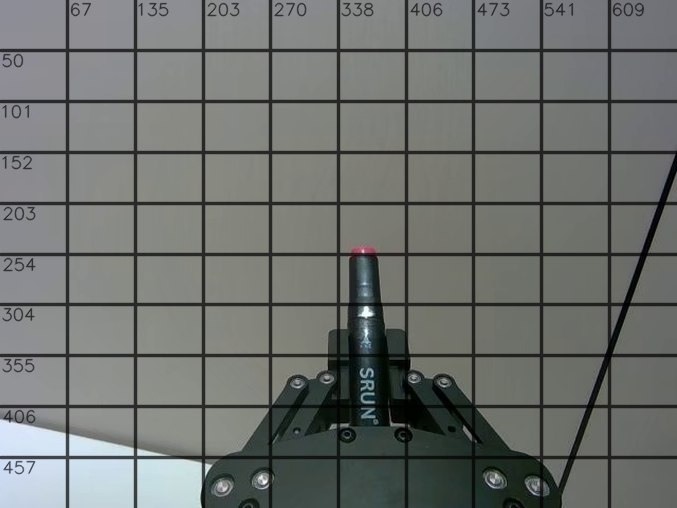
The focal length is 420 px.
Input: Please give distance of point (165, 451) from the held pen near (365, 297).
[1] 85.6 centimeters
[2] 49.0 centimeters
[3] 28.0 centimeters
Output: 3
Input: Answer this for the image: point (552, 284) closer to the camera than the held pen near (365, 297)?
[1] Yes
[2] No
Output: 2
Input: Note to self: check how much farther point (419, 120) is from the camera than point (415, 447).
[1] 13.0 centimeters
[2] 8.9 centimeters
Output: 1
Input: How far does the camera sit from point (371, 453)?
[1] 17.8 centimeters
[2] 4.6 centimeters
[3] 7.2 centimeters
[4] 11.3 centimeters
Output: 4
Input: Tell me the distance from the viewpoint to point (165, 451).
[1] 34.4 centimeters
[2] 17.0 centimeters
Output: 1
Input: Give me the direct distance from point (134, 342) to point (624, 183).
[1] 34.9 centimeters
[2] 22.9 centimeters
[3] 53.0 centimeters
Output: 1
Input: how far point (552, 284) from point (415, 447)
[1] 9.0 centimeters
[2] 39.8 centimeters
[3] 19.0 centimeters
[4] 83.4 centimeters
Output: 3
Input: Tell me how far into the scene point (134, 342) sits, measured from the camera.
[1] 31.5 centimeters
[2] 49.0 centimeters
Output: 1
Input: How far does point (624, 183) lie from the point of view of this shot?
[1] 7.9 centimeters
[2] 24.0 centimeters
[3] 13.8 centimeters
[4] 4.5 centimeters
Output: 2
